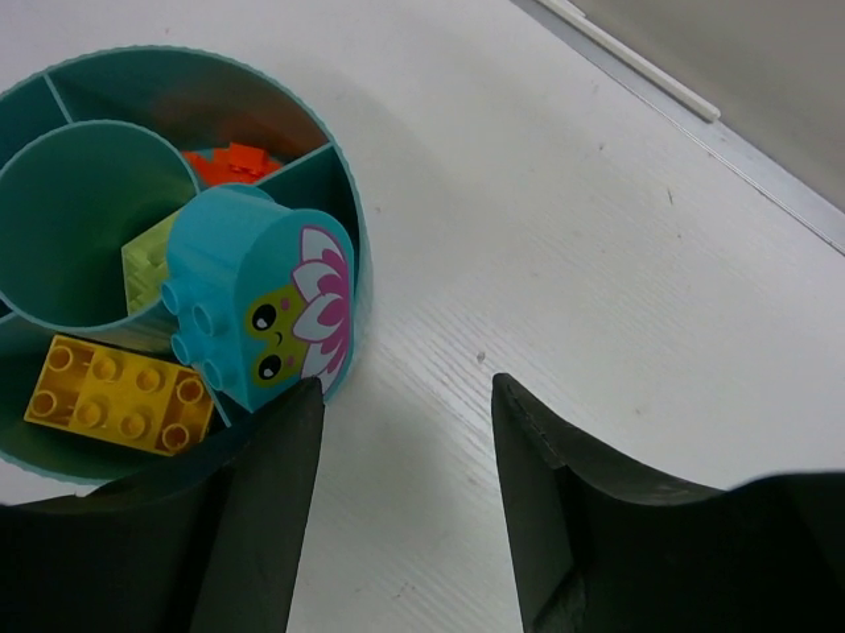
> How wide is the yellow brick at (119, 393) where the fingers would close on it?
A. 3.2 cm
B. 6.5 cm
A
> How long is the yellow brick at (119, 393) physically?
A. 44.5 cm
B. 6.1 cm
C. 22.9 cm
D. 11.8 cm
B
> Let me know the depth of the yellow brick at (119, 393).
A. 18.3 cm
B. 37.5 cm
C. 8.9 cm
A
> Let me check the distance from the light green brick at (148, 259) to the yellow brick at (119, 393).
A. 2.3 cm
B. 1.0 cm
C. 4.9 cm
C
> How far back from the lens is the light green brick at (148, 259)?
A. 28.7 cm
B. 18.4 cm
B
